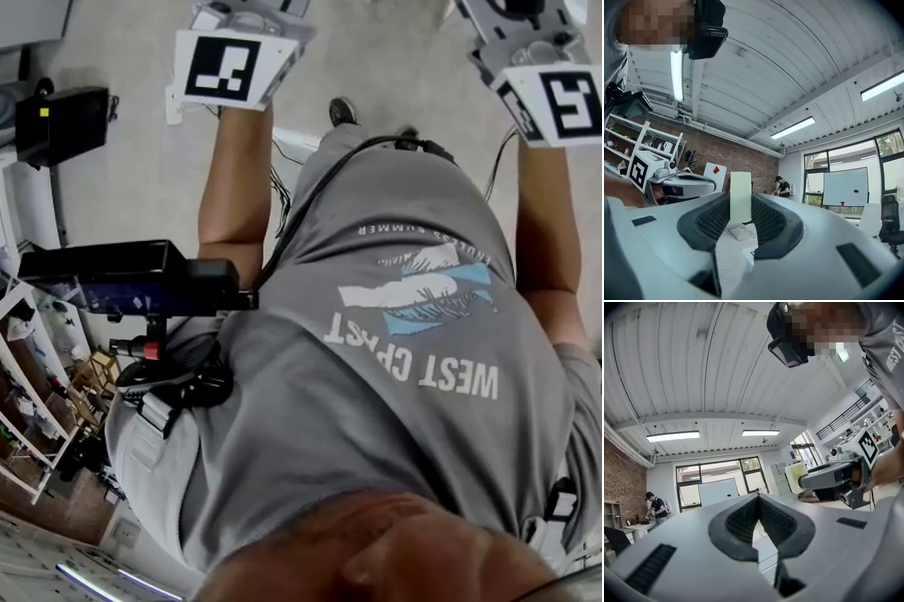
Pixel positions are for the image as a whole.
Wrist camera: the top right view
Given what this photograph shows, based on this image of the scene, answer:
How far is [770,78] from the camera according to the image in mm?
1327

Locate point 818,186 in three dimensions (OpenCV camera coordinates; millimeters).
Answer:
(2402, 1302, 2854)

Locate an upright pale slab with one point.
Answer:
(740,186)

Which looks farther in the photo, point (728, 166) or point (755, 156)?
point (755, 156)

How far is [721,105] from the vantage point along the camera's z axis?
2.006 meters

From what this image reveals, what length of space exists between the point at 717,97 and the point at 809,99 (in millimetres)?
1940

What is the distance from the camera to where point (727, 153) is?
9.619 feet

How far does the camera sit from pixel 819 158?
3072mm

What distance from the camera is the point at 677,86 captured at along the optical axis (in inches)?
39.51

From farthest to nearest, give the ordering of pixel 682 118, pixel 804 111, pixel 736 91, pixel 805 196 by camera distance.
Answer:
1. pixel 805 196
2. pixel 682 118
3. pixel 804 111
4. pixel 736 91

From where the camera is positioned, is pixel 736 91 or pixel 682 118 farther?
pixel 682 118

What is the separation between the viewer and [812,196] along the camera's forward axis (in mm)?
2883

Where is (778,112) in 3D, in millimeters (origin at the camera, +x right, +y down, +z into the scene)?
(610, -918, 2075)

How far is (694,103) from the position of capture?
170.0 cm

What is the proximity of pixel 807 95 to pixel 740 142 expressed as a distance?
91.99 inches

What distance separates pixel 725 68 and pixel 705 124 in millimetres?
1594

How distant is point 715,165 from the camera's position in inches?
80.11

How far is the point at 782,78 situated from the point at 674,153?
2629 mm
